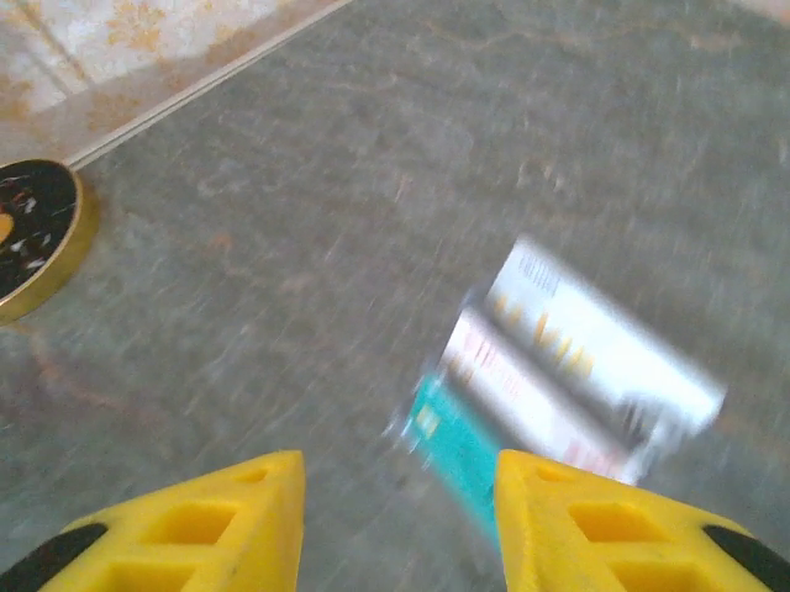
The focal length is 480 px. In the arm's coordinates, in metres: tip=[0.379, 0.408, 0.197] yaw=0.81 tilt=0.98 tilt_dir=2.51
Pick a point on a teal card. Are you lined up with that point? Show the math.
Teal card: at (457, 450)
Going straight down, the gripper lands at: (465, 526)
Gap right in the picture: about 0.001 m
Gap up in the picture: about 0.028 m
Picture right, in the arm's axes = (cos(yaw), sin(yaw)) = (cos(0.81), sin(0.81)) = (0.689, 0.724)
Picture up, in the arm's axes = (-sin(yaw), cos(yaw)) = (-0.724, 0.689)
Move = gap right * picture right + gap up * picture up = 0.001 * (0.689, 0.724) + 0.028 * (-0.724, 0.689) = (-0.020, 0.020) m
Target = tip + move = (0.379, 0.408) + (-0.020, 0.020) = (0.359, 0.428) m
Distance to move = sqrt((-0.020)^2 + 0.020^2) = 0.028 m
Lined up (within 0.02 m)? 0.028 >= 0.02, so no
